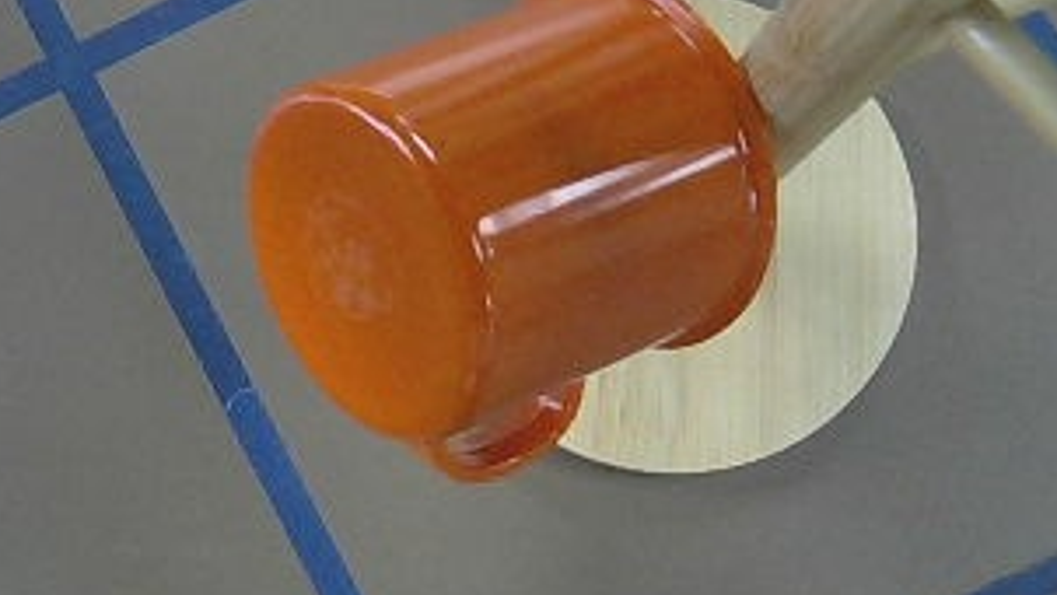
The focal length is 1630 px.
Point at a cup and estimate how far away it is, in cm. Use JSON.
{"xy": [526, 201], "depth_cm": 26.6}
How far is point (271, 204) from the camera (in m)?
0.298
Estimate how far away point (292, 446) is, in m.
0.432
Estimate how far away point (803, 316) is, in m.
0.422
